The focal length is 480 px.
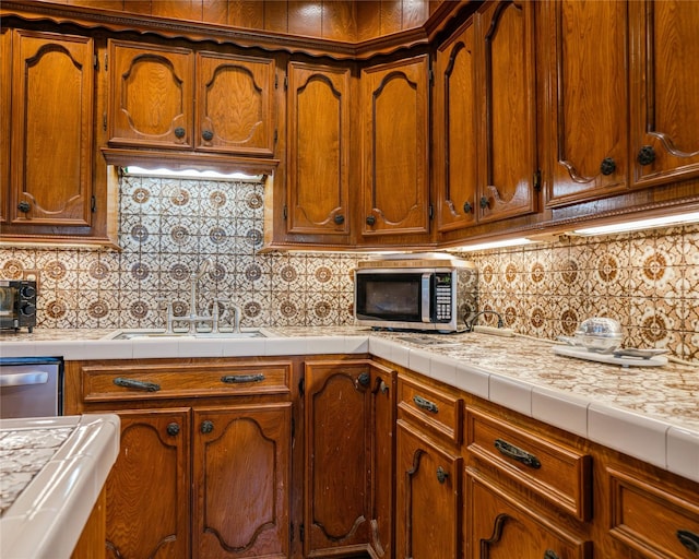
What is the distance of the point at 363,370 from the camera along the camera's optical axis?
2006mm

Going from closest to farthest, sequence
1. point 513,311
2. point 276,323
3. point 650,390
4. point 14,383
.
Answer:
1. point 650,390
2. point 14,383
3. point 513,311
4. point 276,323

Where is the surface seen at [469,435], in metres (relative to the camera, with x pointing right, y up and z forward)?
(0.32, -0.41, 1.29)

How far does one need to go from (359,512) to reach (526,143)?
5.11 ft

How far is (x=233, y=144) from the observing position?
84.8 inches

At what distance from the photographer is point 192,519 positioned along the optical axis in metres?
1.83

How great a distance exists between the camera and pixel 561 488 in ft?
3.12

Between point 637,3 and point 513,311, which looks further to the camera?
point 513,311

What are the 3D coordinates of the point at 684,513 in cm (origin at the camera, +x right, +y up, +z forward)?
(49, -35, 71)

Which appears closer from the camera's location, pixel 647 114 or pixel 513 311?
pixel 647 114

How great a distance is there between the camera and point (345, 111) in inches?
89.7

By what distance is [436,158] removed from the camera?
6.87 feet

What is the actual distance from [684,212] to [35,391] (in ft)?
6.67

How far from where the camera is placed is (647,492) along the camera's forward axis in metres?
0.77

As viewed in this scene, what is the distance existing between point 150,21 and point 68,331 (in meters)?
1.40

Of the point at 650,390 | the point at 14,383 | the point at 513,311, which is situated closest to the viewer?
the point at 650,390

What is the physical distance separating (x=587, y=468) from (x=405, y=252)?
4.85 ft

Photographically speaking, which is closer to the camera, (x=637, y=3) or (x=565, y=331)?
(x=637, y=3)

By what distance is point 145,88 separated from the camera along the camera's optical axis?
2.08 meters

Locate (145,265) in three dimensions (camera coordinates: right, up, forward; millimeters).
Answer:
(-993, 67, 2357)

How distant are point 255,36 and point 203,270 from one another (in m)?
1.09

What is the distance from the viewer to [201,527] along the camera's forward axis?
1.84m

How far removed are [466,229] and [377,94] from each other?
0.82 meters
